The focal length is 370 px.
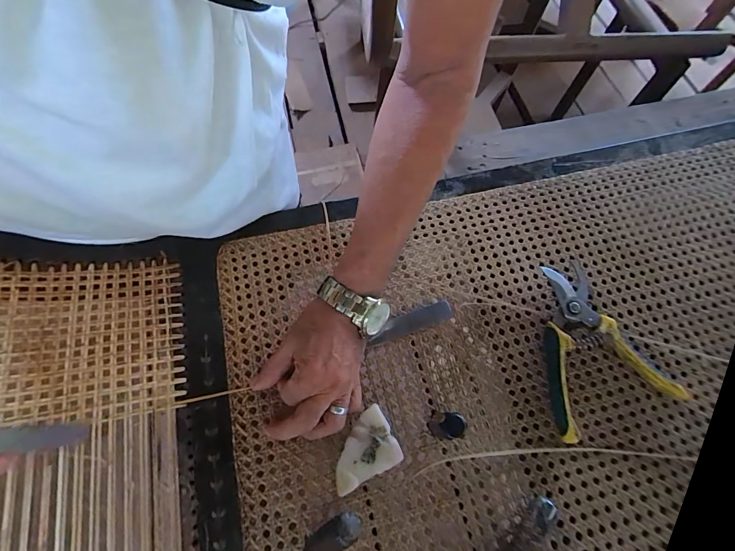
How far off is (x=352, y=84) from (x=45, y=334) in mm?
1595

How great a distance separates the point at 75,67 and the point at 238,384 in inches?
12.25

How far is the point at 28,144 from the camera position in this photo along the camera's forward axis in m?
0.210

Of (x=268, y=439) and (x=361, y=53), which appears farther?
(x=361, y=53)

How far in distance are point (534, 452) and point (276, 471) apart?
26.2 centimetres

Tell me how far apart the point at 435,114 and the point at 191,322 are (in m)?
0.343

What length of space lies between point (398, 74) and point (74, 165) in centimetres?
26.8

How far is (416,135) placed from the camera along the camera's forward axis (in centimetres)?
33.7

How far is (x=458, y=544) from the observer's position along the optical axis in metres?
0.351

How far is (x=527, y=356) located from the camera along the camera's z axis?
0.405 m

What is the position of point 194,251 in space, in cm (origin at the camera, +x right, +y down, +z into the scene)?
(-21.4, -3.0, 45.3)

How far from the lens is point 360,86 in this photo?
1632 millimetres

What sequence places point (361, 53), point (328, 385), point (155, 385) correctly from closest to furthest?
point (328, 385) < point (155, 385) < point (361, 53)

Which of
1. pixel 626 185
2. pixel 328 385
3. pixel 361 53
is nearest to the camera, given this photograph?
pixel 328 385

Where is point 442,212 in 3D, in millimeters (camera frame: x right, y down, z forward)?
(97, -82, 471)

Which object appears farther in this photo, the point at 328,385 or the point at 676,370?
the point at 676,370

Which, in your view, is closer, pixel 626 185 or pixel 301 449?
pixel 301 449

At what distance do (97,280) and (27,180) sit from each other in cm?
20.7

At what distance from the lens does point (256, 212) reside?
0.432 metres

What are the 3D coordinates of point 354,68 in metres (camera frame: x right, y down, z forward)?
(-0.058, -0.937, 1.659)

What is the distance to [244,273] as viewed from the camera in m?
0.443

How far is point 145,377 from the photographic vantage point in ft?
1.271

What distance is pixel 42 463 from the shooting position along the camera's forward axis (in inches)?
12.94
